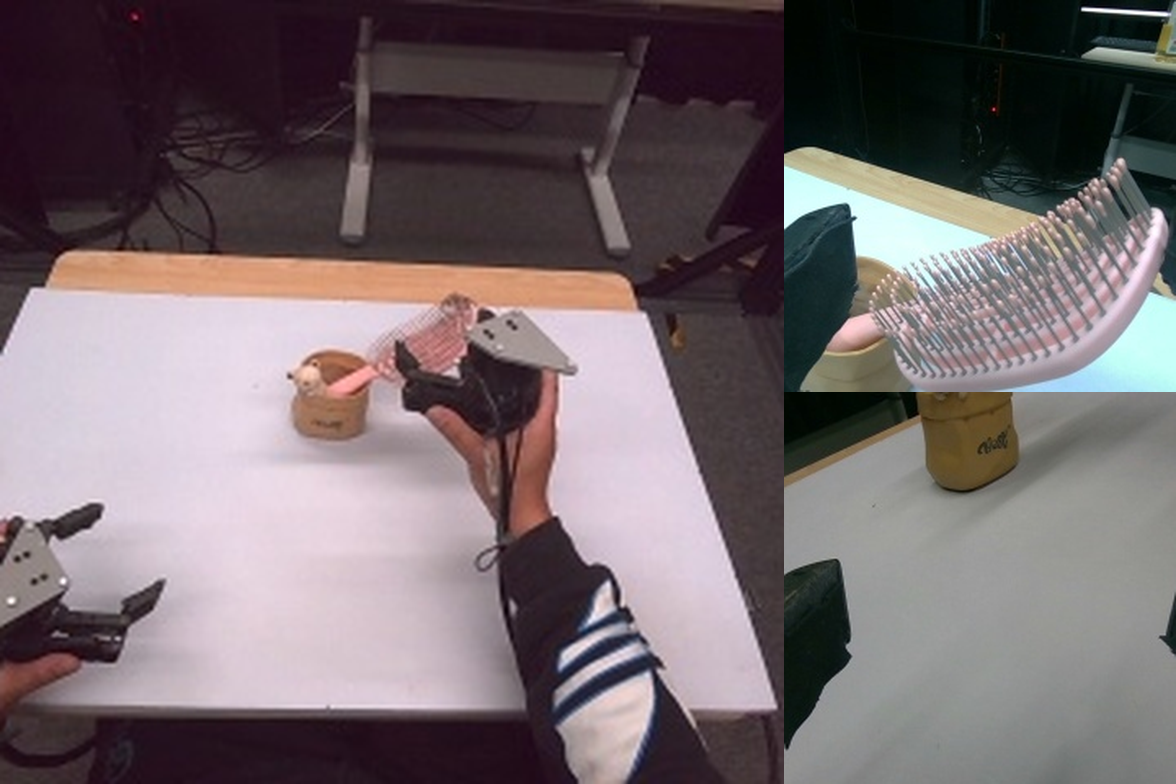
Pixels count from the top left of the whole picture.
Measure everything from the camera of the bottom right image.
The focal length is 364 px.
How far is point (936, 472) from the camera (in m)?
0.312
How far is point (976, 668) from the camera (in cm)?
17.7
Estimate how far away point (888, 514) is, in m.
0.313
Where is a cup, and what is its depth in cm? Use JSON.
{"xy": [968, 437], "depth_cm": 28.3}
